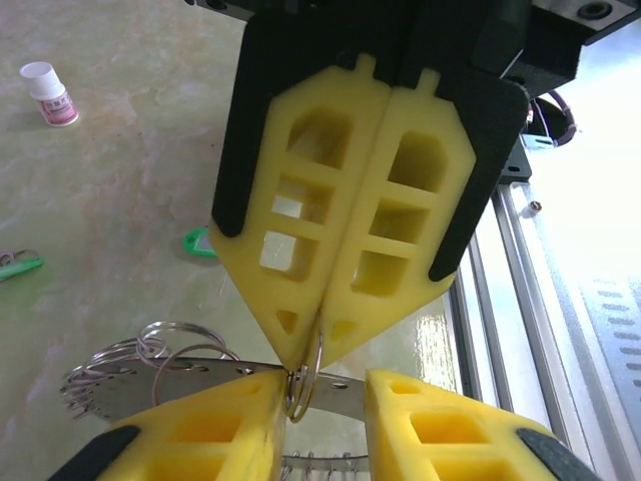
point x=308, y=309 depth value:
8.2 centimetres
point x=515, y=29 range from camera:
6.7 centimetres
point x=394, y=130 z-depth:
7.0 centimetres
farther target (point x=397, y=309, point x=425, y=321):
point x=425, y=321
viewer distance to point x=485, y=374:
25.4 centimetres
